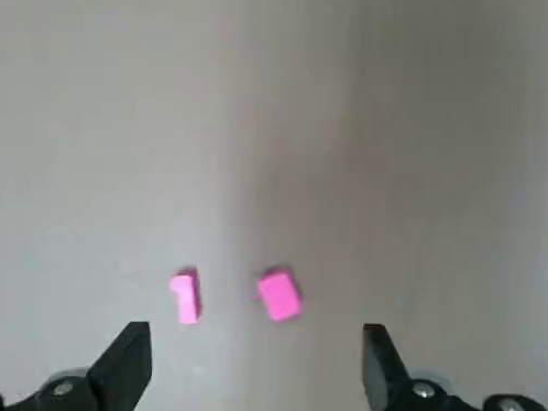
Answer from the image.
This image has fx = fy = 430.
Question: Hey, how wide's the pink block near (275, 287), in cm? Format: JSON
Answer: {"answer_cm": 2.5}

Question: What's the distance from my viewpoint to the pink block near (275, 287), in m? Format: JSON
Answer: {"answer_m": 0.317}

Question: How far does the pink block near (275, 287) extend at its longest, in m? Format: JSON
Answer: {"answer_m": 0.036}

